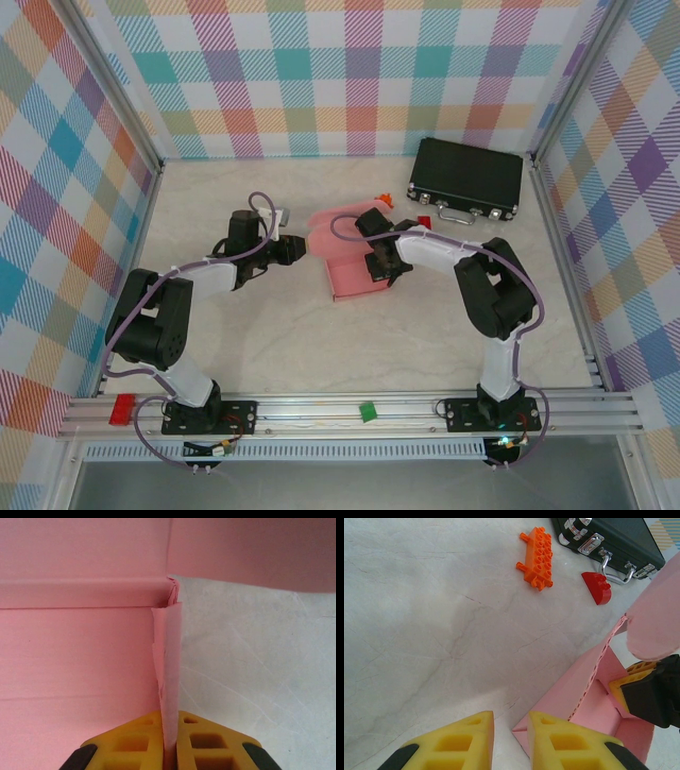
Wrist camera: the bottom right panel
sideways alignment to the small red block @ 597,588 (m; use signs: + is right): 0.150
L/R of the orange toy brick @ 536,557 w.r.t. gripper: right
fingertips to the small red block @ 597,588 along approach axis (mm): 287
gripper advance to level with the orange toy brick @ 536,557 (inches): 8.8
